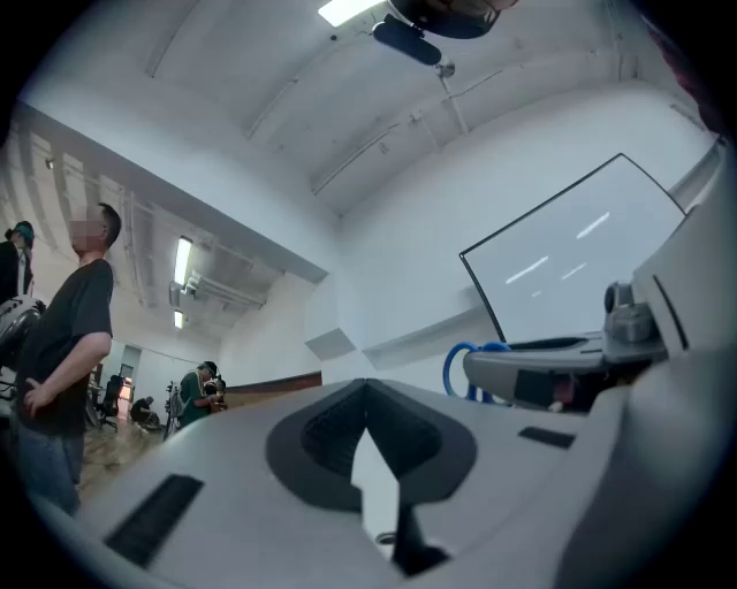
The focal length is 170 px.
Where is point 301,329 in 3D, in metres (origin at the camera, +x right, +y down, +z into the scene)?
(-0.737, 0.401, 1.806)

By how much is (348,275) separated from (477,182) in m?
1.305

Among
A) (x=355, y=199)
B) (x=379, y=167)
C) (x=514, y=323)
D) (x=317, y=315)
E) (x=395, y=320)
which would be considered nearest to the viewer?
(x=514, y=323)

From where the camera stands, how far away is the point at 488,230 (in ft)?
2.965

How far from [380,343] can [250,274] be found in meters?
2.774

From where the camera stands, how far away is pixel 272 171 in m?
1.324

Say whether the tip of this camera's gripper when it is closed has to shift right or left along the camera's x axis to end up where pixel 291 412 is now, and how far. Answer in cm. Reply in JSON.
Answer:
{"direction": "left", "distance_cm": 4.2}

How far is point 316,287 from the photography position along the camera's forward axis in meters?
1.492

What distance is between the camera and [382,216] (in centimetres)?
157.8

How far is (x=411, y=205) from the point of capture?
4.583 ft

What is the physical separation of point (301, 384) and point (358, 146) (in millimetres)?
2638

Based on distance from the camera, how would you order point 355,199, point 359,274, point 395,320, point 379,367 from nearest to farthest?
point 395,320, point 379,367, point 359,274, point 355,199

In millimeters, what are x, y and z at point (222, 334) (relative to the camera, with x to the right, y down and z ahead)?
(-4516, 1278, 4372)

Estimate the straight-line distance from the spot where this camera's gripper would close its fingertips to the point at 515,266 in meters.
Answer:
0.845

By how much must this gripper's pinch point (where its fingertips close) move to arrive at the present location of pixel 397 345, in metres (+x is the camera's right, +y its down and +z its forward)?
(0.201, 0.320, 1.077)

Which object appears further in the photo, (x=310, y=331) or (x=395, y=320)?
(x=310, y=331)

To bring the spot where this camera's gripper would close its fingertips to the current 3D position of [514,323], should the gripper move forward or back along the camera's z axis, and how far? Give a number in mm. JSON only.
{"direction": "forward", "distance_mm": 464}

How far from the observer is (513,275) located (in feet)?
2.054

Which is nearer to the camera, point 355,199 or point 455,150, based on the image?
point 455,150

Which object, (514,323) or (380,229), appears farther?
(380,229)

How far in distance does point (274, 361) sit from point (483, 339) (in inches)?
87.60

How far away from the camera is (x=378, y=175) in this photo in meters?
1.705

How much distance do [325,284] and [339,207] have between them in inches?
44.55

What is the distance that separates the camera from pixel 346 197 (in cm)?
188.0

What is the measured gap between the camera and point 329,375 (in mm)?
1226

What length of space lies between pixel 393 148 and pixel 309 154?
92.7cm

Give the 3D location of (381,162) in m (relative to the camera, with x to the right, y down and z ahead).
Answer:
(0.143, -1.400, 1.591)
